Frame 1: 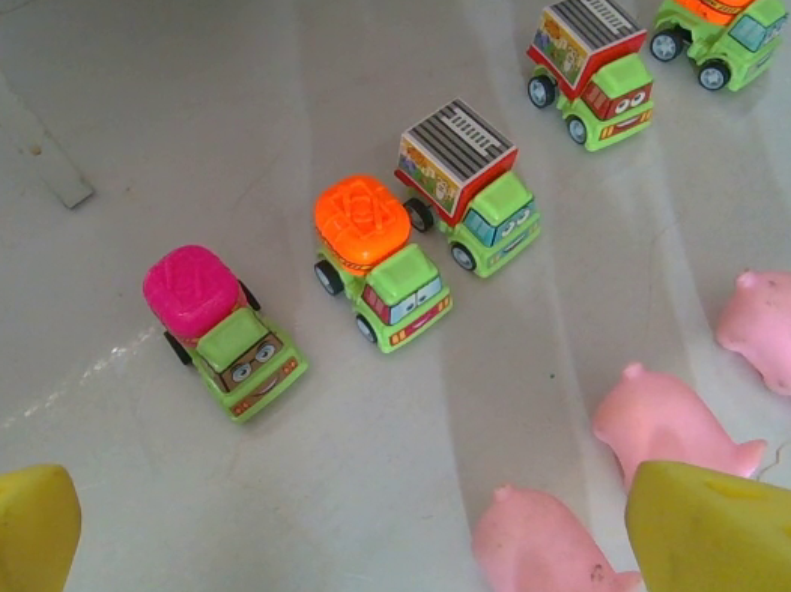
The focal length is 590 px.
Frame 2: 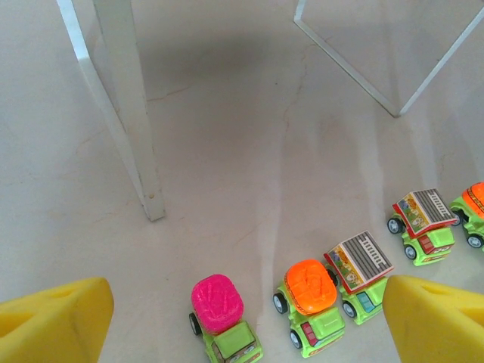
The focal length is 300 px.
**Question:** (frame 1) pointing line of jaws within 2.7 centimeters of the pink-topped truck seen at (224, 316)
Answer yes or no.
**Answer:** no

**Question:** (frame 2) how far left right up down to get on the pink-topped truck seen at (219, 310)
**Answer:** 1 centimeter to the left / 6 centimeters down

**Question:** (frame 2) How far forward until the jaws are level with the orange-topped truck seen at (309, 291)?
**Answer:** about 6 centimeters

